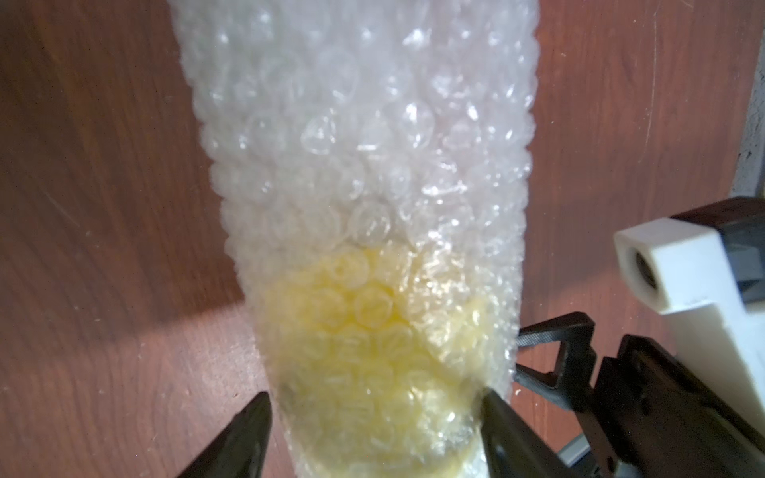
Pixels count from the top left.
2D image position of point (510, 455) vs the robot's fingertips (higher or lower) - Lower.
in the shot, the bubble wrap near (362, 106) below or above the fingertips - Above.
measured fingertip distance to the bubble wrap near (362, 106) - 87 mm.
